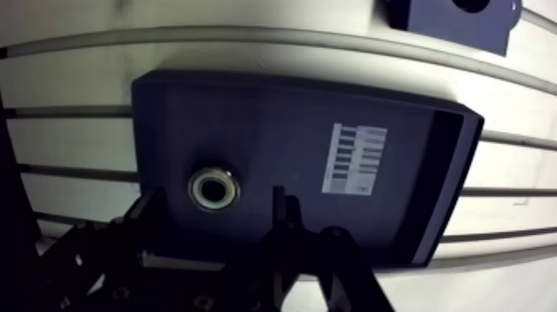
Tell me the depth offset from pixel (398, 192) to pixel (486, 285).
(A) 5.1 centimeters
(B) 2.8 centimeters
(A)
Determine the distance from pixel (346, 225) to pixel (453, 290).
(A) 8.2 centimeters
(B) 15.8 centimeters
(B)
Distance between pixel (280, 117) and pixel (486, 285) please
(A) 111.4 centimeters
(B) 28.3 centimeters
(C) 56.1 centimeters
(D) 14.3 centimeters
(B)
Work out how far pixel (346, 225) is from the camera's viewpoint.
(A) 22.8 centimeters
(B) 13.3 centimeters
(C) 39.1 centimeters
(A)
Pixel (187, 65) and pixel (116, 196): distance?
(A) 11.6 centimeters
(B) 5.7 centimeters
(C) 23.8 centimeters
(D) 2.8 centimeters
(A)
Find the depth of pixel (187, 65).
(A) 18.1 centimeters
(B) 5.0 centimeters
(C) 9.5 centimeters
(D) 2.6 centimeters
(A)
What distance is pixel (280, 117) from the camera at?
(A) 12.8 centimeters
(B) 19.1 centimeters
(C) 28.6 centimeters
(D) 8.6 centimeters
(B)
